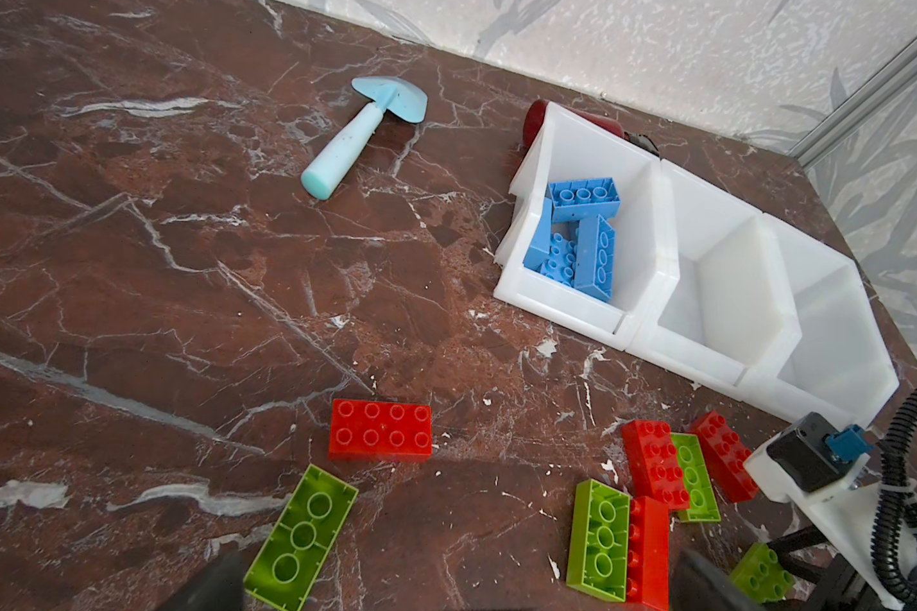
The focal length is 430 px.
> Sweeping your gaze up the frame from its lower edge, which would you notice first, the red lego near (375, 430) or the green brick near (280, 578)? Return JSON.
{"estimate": "the green brick"}
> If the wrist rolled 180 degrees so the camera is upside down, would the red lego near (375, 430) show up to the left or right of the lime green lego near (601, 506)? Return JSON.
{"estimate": "right"}
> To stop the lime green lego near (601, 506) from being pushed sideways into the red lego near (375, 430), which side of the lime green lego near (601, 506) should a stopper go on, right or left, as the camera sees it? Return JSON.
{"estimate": "left"}
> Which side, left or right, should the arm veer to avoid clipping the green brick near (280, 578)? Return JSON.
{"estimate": "right"}
